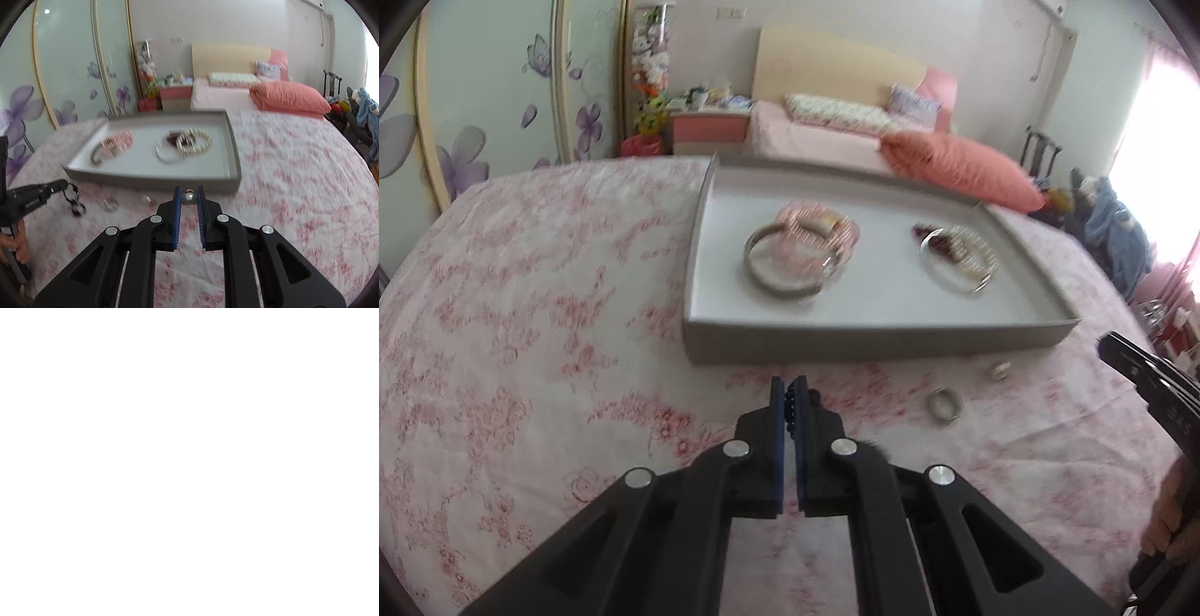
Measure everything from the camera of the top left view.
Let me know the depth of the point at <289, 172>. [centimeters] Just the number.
20.7
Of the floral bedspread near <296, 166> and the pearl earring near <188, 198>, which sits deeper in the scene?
floral bedspread
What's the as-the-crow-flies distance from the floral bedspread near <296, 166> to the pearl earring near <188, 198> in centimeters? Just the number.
21.9
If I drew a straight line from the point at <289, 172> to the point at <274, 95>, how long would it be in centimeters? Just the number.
94.9
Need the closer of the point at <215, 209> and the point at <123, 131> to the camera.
point at <215, 209>
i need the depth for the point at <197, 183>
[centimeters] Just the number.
17.9
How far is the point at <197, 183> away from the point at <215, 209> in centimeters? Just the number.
9.1
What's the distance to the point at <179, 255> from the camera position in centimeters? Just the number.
13.3
